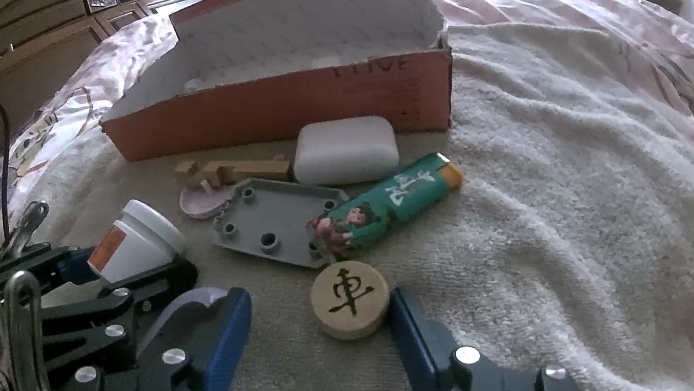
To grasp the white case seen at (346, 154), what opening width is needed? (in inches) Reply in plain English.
Width-wise, the white case seen at (346, 154) comes in at 2.1 inches.
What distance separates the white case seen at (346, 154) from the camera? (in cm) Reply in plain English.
From the lens, the white case seen at (346, 154) is about 15.5 centimetres away.
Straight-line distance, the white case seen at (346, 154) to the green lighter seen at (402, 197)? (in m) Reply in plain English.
From the white case seen at (346, 154) to the green lighter seen at (402, 197) it is 0.038 metres.
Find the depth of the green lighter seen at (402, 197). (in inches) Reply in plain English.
The distance between the lens and the green lighter seen at (402, 197) is 5.4 inches.
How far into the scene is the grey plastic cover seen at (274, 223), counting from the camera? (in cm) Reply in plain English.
The range from the camera to the grey plastic cover seen at (274, 223) is 15.4 centimetres.
